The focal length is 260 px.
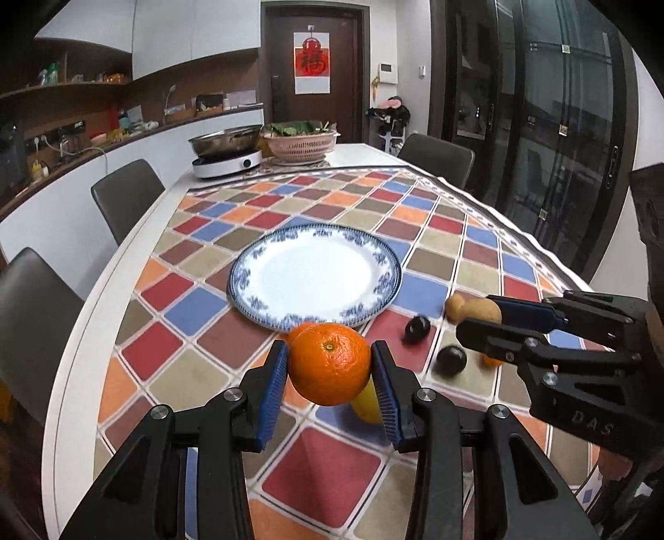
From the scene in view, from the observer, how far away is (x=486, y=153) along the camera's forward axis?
1318 millimetres

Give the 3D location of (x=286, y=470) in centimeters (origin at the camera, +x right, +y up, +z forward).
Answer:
(-3.2, -14.0, 15.1)

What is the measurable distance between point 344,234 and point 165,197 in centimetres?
60.6

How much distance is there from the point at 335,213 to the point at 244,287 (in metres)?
0.253

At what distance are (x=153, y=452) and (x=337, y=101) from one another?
2625 mm

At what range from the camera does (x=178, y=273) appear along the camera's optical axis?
1.111 ft

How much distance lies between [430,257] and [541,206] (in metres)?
1.267

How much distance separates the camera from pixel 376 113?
1.861 m

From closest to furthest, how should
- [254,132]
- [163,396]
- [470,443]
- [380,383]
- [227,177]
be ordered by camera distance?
[470,443], [380,383], [163,396], [254,132], [227,177]

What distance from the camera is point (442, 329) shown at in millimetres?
254

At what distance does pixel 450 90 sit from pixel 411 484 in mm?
2230

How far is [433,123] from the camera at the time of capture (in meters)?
1.583

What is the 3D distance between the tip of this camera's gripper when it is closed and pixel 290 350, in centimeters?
2.3

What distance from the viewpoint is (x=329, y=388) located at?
101mm

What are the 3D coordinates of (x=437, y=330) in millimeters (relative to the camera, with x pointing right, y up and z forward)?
(116, -52, 253)

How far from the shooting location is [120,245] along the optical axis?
425 millimetres

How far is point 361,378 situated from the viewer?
0.107 meters

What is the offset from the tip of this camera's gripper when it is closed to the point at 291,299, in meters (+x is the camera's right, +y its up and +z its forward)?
(-0.042, 0.016, 0.160)

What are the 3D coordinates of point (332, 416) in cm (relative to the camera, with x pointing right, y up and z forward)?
(0.3, -10.9, 18.8)

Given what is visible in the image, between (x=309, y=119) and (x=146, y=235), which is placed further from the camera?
(x=309, y=119)

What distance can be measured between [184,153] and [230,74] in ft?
2.550

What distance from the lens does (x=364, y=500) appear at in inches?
5.17

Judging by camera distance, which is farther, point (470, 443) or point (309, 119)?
point (309, 119)

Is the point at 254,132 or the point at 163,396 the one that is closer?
the point at 163,396

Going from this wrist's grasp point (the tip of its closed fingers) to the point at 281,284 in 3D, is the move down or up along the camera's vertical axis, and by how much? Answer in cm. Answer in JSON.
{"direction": "up", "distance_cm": 3.3}

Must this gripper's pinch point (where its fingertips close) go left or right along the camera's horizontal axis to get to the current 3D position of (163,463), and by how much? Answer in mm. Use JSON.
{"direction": "left", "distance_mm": 45}

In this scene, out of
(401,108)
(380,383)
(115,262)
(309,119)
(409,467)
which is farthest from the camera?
(309,119)
